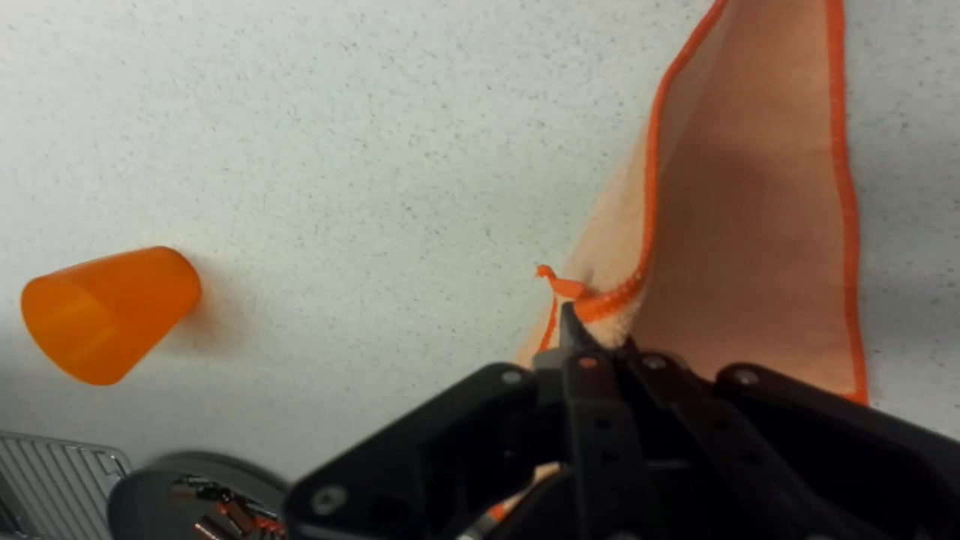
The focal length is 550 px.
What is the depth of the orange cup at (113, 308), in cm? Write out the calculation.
True size ≈ 7.2 cm
Edge pixels: (99, 259), (132, 368)
Size in the image = √((132 - 99)² + (368 - 259)²) = 114 px
Depth = focal length × true size / size in the image = 550 × 7.2 / 114 = 34.7 cm
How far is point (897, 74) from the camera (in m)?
0.236
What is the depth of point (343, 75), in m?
0.304
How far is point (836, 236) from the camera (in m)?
0.268
